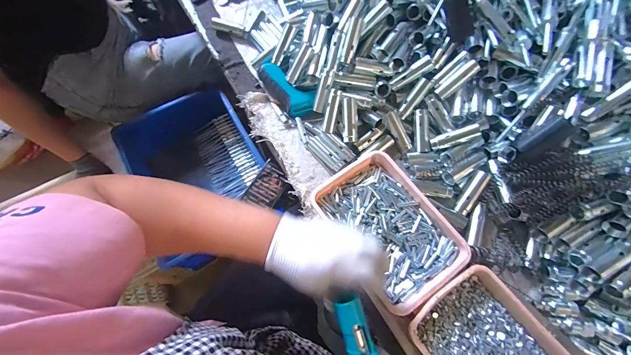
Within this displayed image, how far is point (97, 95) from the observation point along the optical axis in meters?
0.725

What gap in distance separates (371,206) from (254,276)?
0.742 ft

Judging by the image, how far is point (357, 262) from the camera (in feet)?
0.884

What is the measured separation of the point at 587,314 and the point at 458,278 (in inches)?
7.44

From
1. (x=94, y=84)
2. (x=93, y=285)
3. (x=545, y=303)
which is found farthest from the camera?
(x=94, y=84)

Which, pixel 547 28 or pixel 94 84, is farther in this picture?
pixel 94 84

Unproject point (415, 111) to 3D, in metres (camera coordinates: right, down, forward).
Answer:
(0.165, -0.108, 0.445)

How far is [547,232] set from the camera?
371mm

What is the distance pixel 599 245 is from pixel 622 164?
4.34 inches

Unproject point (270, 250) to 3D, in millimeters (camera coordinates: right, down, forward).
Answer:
(-48, 79, 290)

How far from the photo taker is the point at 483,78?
1.393ft

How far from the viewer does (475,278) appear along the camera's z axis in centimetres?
37.3

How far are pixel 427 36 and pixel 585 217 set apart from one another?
13.47 inches

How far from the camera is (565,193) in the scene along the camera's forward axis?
0.359 meters

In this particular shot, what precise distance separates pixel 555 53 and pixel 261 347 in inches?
23.23

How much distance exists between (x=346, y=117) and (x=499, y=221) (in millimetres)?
280

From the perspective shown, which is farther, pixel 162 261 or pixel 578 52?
pixel 162 261

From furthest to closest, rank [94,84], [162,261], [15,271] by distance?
[94,84] → [162,261] → [15,271]

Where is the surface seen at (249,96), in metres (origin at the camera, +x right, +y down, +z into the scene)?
(-0.120, -0.148, 0.492)

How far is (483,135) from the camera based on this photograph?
435 millimetres

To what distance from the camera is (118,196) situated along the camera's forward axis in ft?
0.914

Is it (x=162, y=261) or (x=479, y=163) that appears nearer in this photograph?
(x=479, y=163)

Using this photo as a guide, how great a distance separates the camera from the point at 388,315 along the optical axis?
1.174 feet
